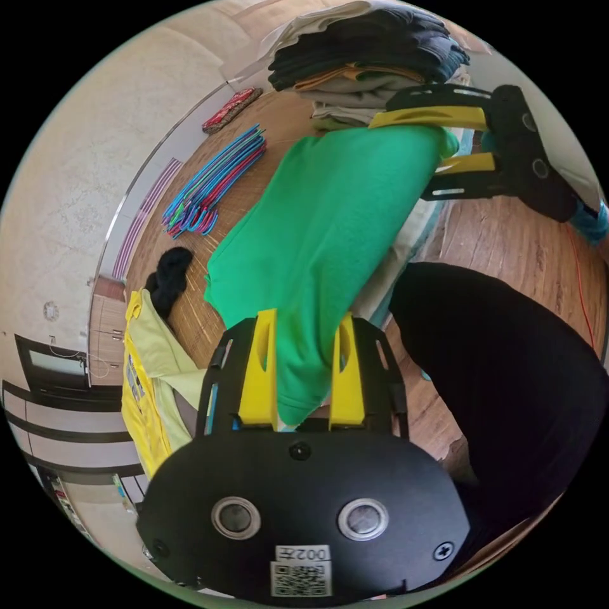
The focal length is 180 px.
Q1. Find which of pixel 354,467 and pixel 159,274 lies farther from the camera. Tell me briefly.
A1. Pixel 159,274.

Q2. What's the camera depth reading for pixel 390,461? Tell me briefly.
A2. Looks like 4.1 cm.

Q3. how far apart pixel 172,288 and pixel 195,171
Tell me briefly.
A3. Around 103.9 cm, point to point.

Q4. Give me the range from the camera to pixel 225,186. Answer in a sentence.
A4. That's 45.0 cm.

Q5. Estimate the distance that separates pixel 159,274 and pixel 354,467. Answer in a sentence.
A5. It comes to 59.3 cm.

